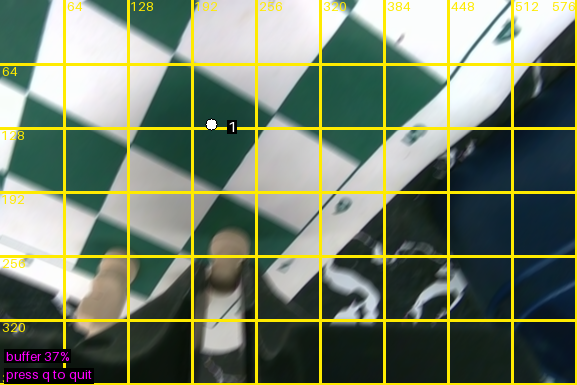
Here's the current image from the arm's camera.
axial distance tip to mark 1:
3.0 centimeters.
